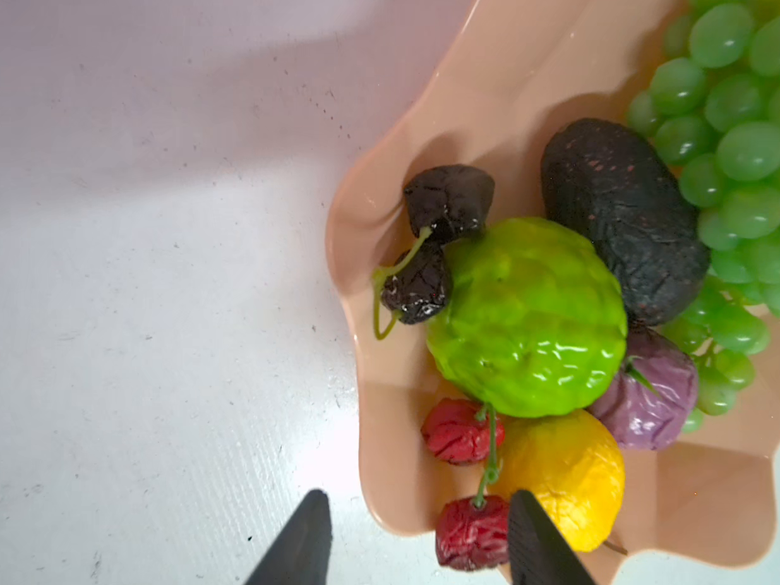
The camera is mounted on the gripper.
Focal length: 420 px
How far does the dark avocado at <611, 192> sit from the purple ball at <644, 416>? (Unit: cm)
Roughly 8.8cm.
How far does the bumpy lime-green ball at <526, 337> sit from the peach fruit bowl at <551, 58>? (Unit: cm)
Roughly 10.8cm.
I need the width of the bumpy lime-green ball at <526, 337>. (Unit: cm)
I'd say 6.1cm.
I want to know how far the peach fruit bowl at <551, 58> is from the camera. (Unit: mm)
That's 172mm.
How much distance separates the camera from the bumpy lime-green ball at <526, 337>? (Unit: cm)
Somewhere near 14.1cm.
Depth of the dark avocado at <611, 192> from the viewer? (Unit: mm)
Somewhere near 166mm.
